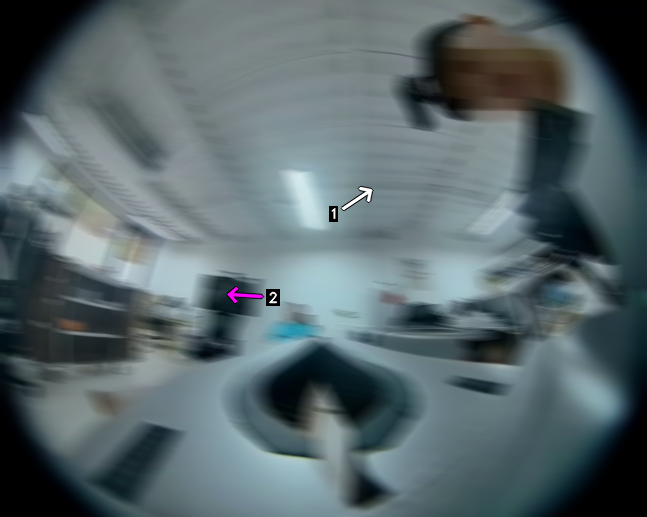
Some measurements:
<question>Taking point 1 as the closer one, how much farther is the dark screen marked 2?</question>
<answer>Approximately 0.83 m</answer>
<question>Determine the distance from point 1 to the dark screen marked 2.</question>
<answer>Approximately 3.55 m</answer>
